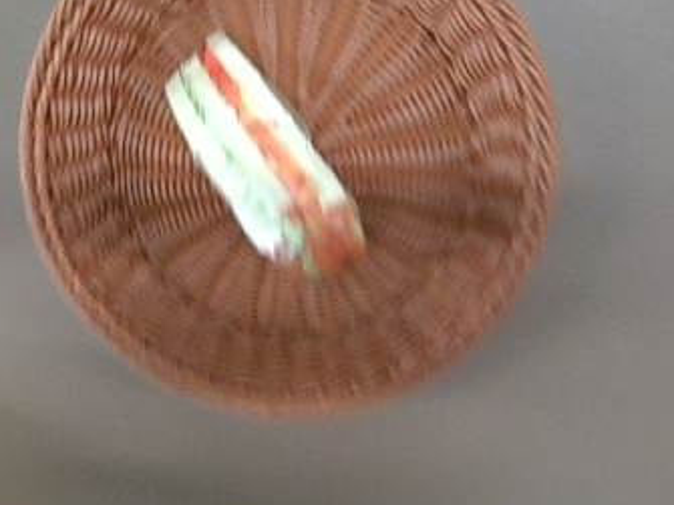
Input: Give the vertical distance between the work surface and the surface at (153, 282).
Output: Its height is 0.018 m.
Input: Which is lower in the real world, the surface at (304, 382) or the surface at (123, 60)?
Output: The surface at (123, 60) is lower.
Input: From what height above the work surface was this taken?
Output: It's 0.477 m up.
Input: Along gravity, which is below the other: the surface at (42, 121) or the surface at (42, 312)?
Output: The surface at (42, 312) is lower.
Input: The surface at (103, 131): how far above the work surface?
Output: Its height is 0.017 m.
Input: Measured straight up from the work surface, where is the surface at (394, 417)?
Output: Its height is 0.000 m.
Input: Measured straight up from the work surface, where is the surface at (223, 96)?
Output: It's 0.059 m up.
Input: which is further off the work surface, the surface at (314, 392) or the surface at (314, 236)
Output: The surface at (314, 236) is higher.
